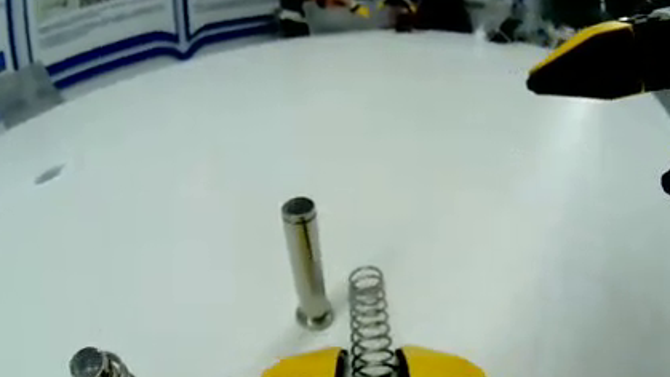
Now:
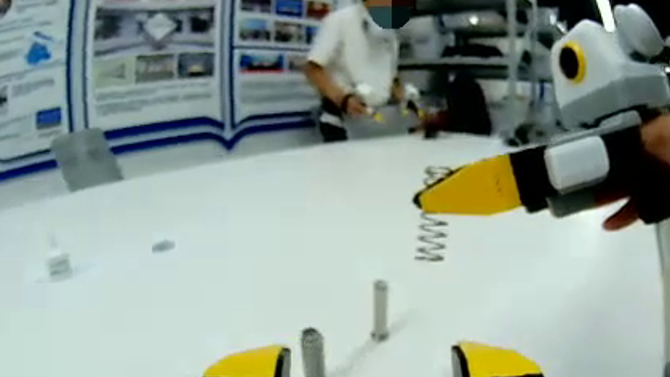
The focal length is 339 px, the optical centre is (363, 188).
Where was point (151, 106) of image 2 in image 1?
[97, 28]
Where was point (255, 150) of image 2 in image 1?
[213, 61]
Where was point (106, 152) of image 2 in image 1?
[49, 88]
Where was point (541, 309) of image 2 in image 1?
[606, 248]
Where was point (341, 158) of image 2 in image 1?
[298, 50]
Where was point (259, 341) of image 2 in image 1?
[106, 329]
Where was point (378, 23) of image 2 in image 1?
out of view
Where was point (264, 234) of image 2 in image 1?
[173, 139]
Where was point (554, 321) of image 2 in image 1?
[631, 273]
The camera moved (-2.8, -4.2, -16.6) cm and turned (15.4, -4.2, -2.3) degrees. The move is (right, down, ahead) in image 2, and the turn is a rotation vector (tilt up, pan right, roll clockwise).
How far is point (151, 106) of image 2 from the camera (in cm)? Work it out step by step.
In image 1: (97, 28)
Lens distortion: too large to triangulate
Depth by eye ≈ 178.8 cm
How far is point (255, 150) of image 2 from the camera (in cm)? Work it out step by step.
In image 1: (213, 61)
Lens distortion: too large to triangulate
Depth by eye ≈ 243.7 cm
